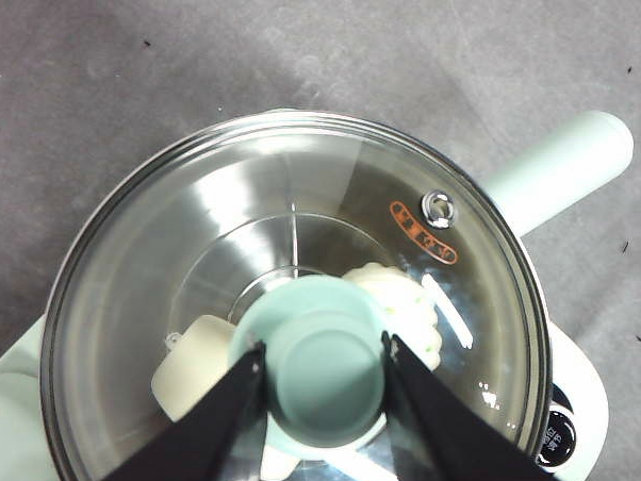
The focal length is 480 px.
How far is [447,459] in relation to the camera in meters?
0.074

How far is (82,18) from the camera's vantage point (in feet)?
0.966

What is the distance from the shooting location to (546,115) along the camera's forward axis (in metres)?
0.328

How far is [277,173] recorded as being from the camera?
0.175 m

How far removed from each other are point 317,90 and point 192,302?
0.181 metres

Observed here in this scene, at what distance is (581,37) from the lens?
13.22 inches

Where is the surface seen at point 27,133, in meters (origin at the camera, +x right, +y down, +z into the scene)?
(-0.171, -0.062, 0.285)

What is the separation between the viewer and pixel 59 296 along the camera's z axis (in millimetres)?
148

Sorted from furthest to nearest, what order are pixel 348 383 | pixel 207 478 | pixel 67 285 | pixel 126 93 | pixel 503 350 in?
pixel 126 93, pixel 503 350, pixel 67 285, pixel 348 383, pixel 207 478

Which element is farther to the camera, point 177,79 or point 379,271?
point 177,79

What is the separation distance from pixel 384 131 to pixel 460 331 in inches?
3.07

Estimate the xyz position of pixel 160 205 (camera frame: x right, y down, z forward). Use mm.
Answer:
(-54, -12, 163)

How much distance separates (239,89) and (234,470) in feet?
0.834

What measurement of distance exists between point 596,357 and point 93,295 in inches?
12.11

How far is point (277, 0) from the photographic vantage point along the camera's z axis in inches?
12.23

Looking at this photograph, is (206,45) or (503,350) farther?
(206,45)

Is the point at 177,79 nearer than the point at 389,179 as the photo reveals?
No

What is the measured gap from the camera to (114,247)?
0.514 feet

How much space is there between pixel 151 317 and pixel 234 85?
0.594 feet

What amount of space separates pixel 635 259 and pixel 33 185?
38.4cm

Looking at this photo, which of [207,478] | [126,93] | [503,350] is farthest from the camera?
[126,93]

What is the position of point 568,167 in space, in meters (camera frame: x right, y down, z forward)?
(0.101, -0.030, 0.197)

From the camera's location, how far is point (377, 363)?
0.108 meters
